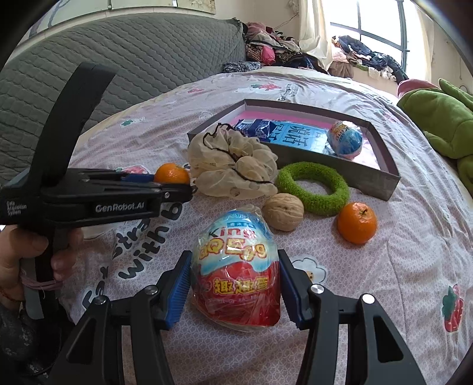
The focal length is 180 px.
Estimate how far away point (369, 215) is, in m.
0.124
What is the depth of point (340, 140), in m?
0.203
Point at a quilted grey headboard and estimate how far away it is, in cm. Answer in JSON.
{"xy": [160, 59], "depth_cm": 65.1}
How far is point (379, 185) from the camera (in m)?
0.167
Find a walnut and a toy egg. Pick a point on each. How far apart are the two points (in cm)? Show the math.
Walnut: pixel (283, 210), depth ≈ 14.0 cm
Toy egg: pixel (345, 135), depth ≈ 19.3 cm
Offset across the image ≈ 14.4 cm
Depth offset = 19.3 - 14.0 = 5.3 cm
Straight-line distance = √(offset across the image² + depth offset²) = √(14.4² + 5.3²) = 15.3 cm
